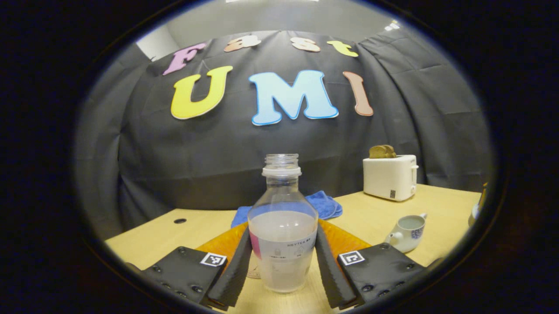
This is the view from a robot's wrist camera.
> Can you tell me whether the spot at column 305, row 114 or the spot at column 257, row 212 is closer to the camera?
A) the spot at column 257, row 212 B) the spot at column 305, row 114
A)
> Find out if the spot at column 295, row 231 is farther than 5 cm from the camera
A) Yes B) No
A)
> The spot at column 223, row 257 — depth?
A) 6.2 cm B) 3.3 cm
A)
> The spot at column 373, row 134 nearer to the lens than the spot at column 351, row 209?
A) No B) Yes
A)
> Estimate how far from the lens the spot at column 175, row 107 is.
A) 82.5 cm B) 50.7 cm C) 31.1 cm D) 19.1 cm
B)
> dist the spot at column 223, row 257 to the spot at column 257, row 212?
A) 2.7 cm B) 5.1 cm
B)
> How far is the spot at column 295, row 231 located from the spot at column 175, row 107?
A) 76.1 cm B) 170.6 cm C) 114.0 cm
A)
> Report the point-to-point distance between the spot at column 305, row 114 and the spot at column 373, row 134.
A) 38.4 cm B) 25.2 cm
A)
